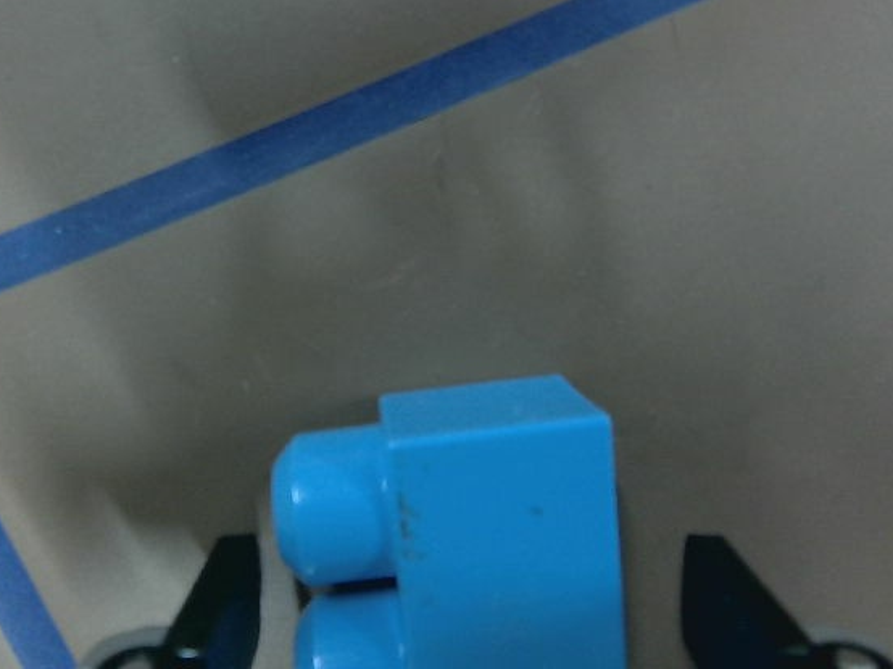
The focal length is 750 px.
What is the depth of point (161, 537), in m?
0.153
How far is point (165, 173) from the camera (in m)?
0.145
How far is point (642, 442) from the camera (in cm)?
16.0
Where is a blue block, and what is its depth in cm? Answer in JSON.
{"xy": [473, 498], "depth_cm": 12.6}
